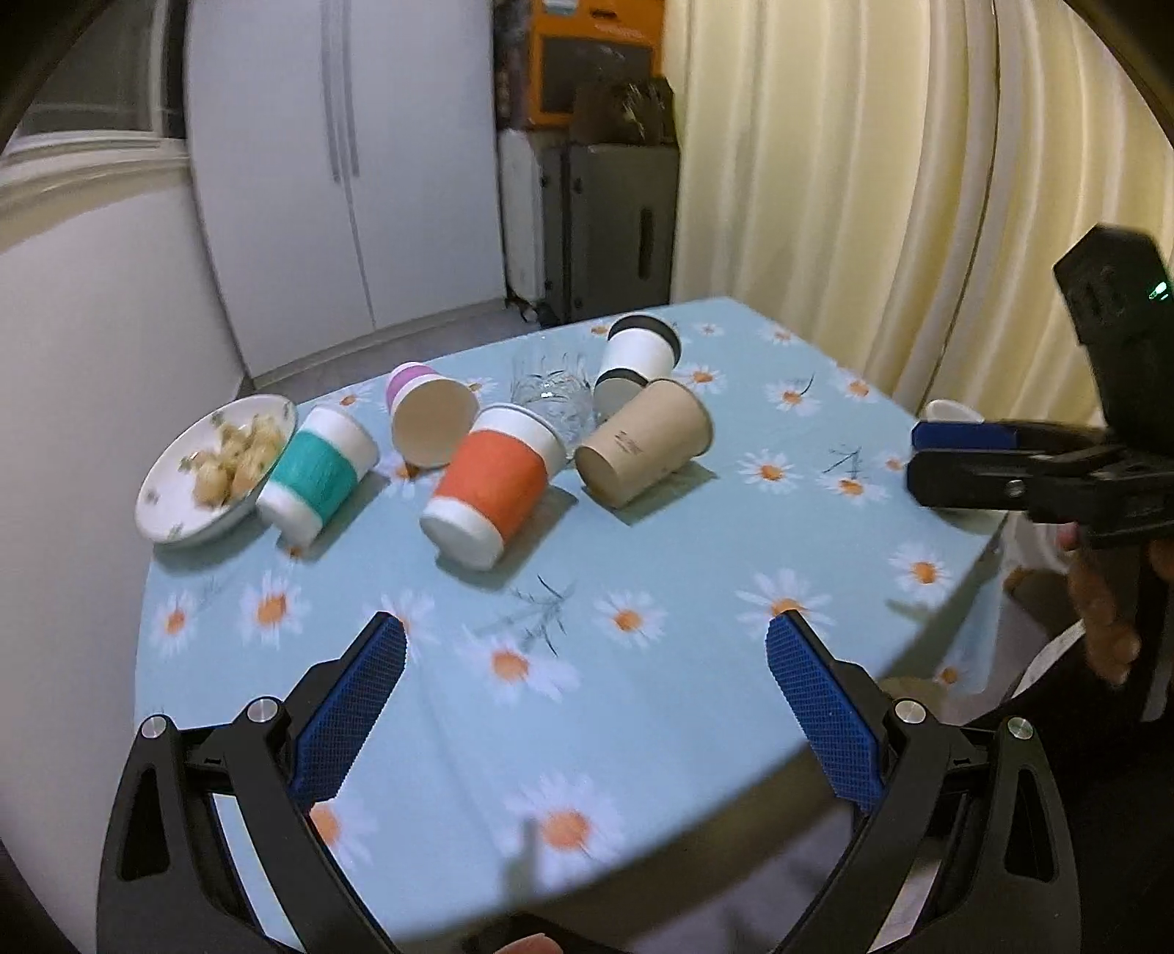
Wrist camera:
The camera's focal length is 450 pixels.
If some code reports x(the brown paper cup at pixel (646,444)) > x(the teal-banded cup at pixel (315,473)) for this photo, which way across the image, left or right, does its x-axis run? Right.
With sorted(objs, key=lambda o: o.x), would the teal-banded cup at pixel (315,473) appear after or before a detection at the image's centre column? Before.
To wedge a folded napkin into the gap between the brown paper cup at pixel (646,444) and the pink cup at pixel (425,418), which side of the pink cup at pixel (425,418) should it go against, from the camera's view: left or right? Right.
